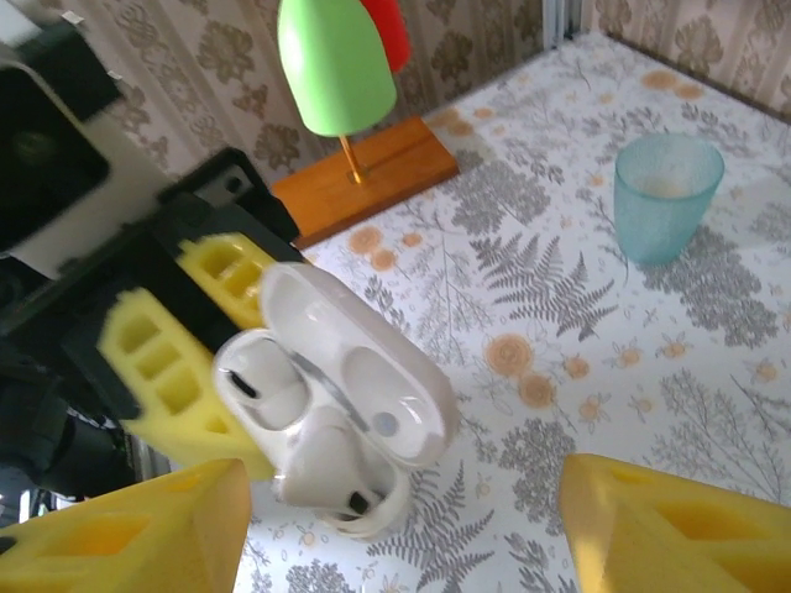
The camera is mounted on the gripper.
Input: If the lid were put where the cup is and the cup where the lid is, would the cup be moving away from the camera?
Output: no
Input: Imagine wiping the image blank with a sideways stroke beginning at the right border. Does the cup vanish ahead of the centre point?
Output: yes
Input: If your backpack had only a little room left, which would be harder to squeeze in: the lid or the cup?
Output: the cup
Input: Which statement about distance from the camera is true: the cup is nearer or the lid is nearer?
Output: the lid is nearer
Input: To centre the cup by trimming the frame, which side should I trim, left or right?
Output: left
